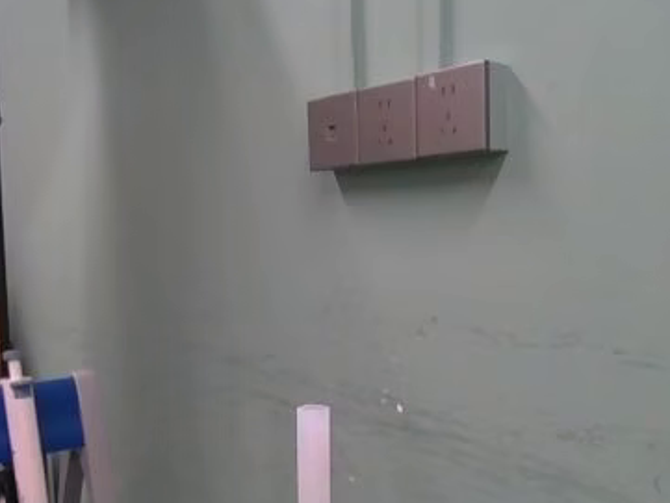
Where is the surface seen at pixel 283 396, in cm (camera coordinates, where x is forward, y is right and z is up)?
(103.9, -7.5, -20.9)

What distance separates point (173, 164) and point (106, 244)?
12.07 inches

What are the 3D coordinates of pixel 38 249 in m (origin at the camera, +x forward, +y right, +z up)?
(1.712, -0.717, 0.006)

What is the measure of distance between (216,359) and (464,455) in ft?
1.61

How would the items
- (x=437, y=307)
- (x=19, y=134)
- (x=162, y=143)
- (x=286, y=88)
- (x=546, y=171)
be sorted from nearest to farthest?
(x=546, y=171) < (x=437, y=307) < (x=286, y=88) < (x=162, y=143) < (x=19, y=134)

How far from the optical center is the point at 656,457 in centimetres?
65.6

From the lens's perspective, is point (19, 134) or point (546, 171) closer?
point (546, 171)

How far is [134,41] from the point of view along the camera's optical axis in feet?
4.25

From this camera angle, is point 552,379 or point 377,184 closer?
point 552,379

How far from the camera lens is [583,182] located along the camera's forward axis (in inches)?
27.50

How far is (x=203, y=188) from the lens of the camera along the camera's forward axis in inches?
45.73

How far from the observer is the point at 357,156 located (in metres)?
0.86

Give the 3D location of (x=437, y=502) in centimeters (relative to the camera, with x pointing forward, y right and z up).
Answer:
(83.9, 11.7, -29.0)

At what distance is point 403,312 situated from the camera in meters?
0.86

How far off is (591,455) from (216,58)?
0.76 metres

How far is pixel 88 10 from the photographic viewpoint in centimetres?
142.9

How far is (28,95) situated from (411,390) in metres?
1.27

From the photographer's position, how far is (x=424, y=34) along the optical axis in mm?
824

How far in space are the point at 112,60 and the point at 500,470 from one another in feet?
3.35

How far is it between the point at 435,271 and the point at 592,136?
22.3 cm

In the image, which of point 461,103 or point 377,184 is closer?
point 461,103

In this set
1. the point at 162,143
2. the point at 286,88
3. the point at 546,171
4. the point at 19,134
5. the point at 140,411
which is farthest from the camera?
the point at 19,134

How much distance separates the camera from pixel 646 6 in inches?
25.71
